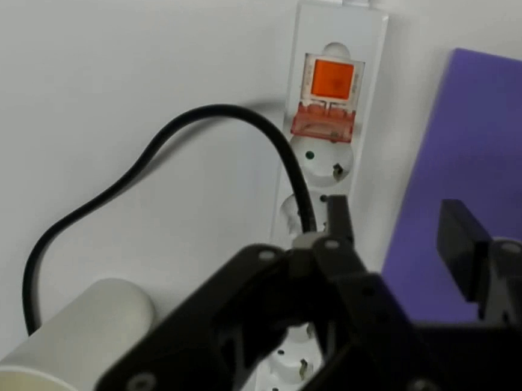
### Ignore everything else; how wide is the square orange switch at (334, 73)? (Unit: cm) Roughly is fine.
2

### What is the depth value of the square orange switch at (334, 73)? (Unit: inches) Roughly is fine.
9

